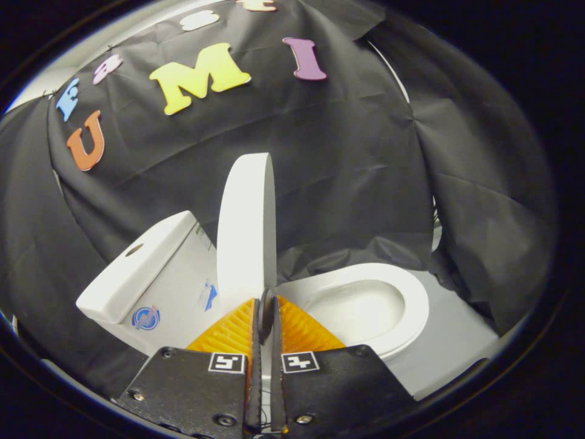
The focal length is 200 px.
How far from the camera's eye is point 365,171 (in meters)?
0.93

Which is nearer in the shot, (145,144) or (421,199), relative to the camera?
(145,144)

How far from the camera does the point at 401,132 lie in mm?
764

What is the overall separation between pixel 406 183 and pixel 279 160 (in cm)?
66.6

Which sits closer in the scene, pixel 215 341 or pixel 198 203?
pixel 215 341

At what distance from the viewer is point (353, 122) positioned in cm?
78.8

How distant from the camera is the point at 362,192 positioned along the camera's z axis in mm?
988

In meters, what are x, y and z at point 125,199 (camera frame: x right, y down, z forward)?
(-0.866, -0.126, 0.744)

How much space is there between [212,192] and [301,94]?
0.68 meters

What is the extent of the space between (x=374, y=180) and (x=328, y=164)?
0.870ft

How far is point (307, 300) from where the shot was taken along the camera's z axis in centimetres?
48.5

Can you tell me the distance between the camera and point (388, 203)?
0.98 metres

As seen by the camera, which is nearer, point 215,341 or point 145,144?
point 215,341

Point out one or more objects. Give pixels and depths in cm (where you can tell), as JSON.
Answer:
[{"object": "white tank", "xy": [139, 274], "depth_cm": 20.6}, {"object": "toilet seat", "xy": [408, 292], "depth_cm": 40.6}, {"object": "open bowl", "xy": [359, 311], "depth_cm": 47.5}, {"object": "pale floor", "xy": [451, 341]}, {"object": "toilet lid", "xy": [246, 231], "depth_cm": 14.7}]

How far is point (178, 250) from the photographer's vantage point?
33.9 centimetres

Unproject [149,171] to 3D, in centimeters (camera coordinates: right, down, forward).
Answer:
(-67.1, -27.1, 72.7)

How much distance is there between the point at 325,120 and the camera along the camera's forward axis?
0.78 metres

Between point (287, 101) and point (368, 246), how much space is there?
3.278 ft
